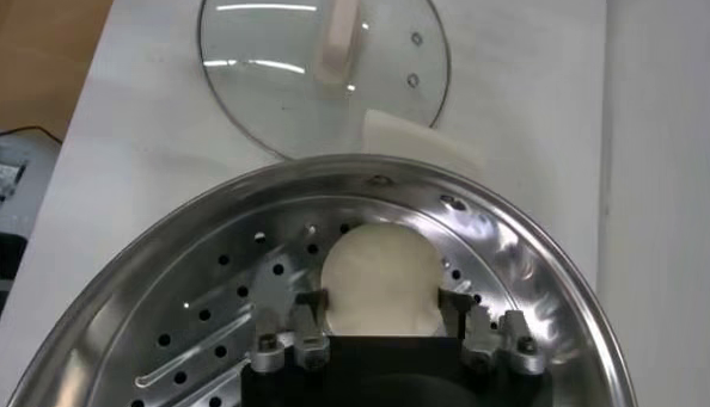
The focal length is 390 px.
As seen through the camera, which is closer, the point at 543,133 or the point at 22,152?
the point at 543,133

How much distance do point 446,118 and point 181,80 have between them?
292 mm

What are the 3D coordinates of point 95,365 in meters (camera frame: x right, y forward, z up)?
(-0.146, 0.222, -0.092)

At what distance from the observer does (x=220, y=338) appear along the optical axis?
252mm

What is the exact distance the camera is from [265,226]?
0.259 m

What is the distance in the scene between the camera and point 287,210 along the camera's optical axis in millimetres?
260

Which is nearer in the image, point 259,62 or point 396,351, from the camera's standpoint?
point 396,351

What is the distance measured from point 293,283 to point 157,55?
296 millimetres

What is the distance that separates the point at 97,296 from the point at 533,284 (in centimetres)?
25.5

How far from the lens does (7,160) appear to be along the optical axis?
2.596 feet

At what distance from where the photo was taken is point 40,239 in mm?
352

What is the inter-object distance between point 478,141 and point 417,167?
0.254 metres

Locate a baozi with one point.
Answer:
(379, 273)

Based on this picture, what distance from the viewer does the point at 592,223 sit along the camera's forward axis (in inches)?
19.06

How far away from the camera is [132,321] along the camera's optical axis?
23.4cm

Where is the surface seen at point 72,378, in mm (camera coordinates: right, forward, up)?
(-150, 209, -93)

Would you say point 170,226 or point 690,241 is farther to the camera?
point 690,241

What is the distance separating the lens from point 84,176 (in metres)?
0.368
